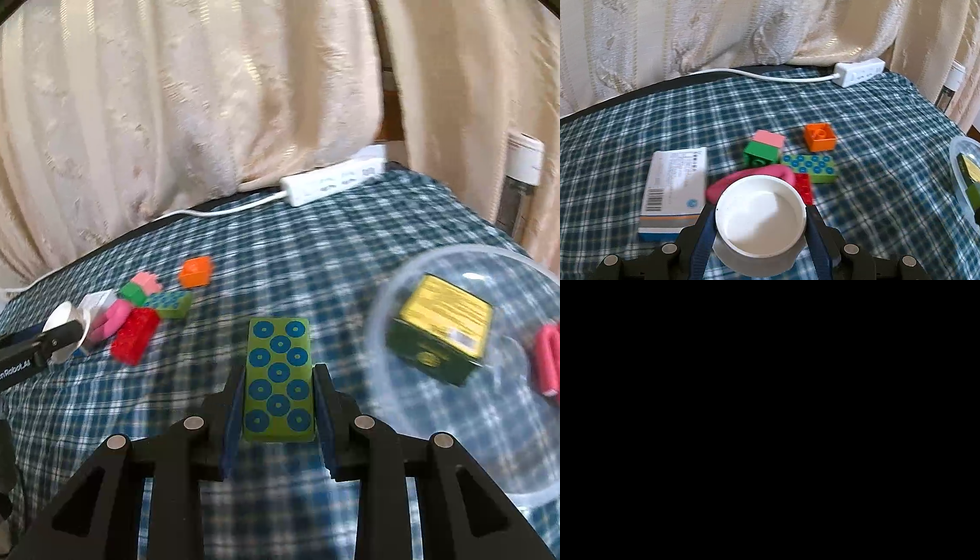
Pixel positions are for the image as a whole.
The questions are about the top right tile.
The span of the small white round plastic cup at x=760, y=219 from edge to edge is 5 cm.
